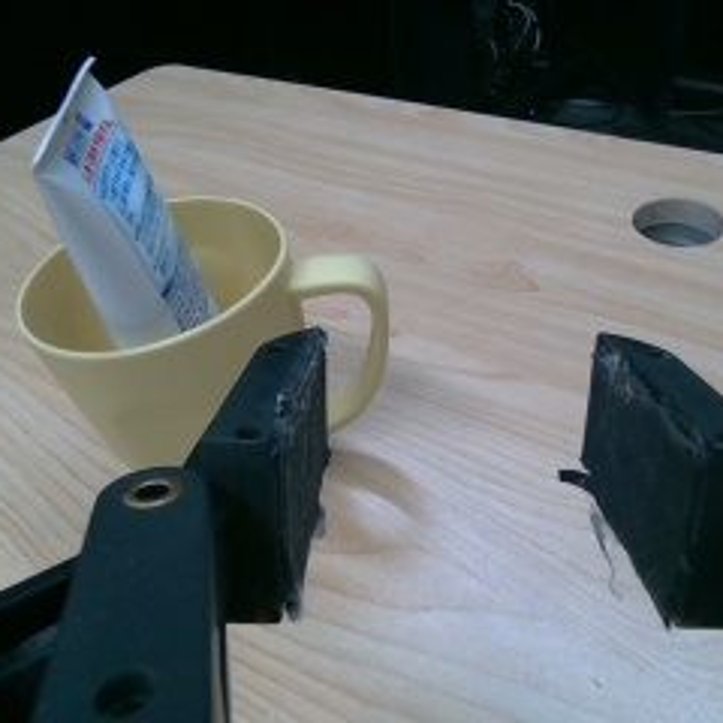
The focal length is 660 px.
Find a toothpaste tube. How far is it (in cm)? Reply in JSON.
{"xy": [122, 233], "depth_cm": 16.6}
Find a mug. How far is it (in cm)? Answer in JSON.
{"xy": [146, 390], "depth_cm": 19.0}
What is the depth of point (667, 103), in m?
1.450
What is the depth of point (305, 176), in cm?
45.3
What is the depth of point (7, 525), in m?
0.268
